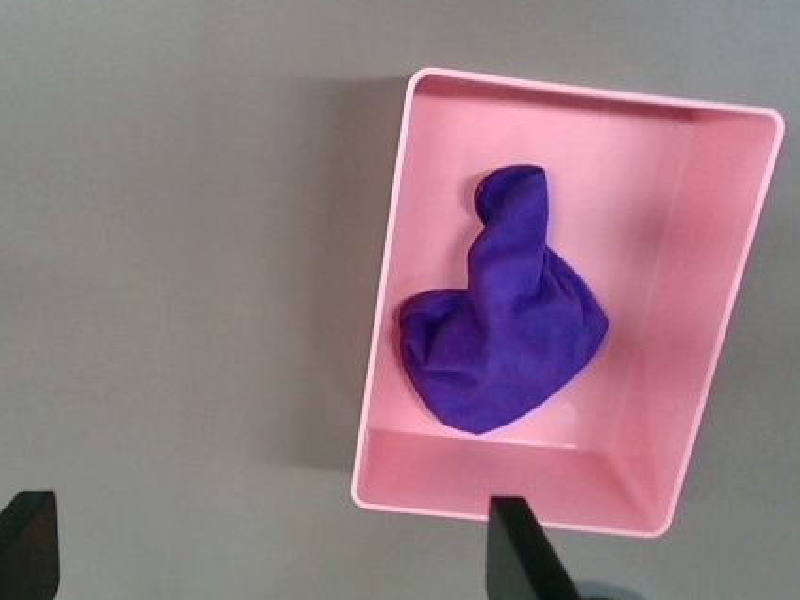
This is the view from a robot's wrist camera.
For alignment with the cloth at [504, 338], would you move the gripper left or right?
Right

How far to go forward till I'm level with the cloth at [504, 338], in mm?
About 400 mm

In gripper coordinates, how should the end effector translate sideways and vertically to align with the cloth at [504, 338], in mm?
151 mm right, then 59 mm down

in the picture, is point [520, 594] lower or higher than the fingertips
Lower

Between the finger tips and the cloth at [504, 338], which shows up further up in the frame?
The cloth at [504, 338]

